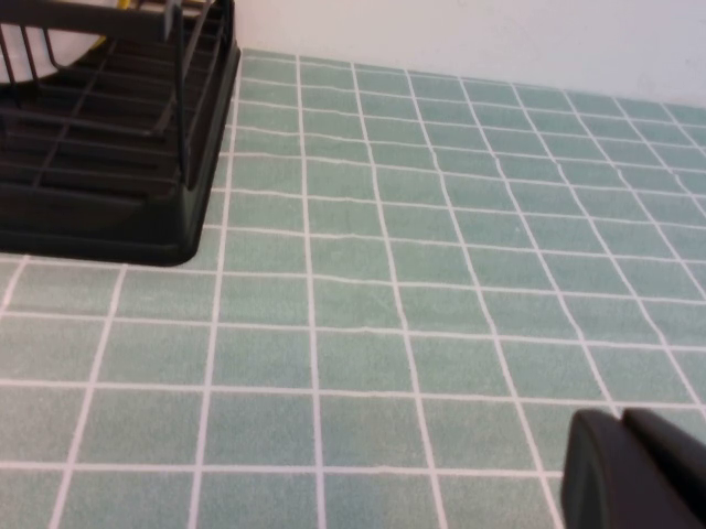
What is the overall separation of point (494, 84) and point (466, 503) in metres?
0.413

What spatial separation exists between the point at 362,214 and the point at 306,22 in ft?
0.738

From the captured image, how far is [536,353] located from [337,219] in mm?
141

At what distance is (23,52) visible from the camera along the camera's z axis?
407 millimetres

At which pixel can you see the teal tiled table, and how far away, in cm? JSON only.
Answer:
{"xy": [419, 243], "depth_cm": 40.3}

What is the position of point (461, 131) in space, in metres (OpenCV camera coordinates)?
(0.090, -0.109, 0.515)

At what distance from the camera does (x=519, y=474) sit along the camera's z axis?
295 millimetres

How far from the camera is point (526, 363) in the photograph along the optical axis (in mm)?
345

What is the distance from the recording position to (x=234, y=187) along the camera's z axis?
41.5 centimetres

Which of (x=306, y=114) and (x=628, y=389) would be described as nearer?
(x=628, y=389)

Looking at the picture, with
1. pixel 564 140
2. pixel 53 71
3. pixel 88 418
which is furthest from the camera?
pixel 564 140

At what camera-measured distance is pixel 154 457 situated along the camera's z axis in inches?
10.71

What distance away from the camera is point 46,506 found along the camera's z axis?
25.1cm

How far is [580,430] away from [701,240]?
41.1cm

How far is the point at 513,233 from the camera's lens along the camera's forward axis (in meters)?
0.427

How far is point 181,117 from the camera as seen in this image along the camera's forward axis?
1.067 feet

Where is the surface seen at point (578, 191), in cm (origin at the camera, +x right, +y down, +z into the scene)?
(16.7, -5.8, 47.9)

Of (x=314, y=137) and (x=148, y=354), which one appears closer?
(x=148, y=354)
